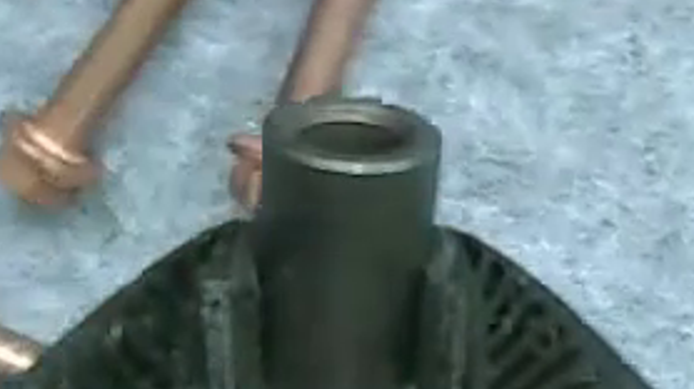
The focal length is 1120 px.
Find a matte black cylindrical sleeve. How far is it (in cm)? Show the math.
Position in the image: (345, 220)
Edge pixels: (256, 271), (419, 293)
Size in the image = sqrt((419 - 256)^2 + (293 - 271)^2) = 164 px
True size: about 1.7 cm
Depth = focal length * true size / size in the image = 1120 * 1.7 / 164 = 11.6 cm
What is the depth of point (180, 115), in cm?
19.9
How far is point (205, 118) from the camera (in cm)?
19.9
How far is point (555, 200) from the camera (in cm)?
20.3
